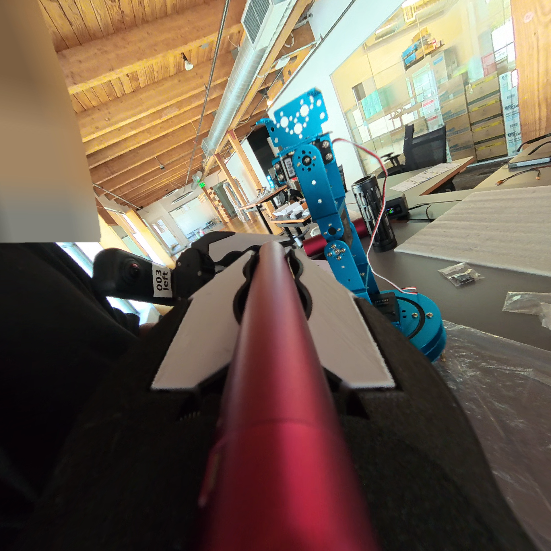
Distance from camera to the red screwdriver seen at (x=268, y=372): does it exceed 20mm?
Yes
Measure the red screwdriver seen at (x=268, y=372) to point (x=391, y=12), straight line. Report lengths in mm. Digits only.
5251
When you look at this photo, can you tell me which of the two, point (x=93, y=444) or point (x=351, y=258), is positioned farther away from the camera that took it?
point (x=351, y=258)
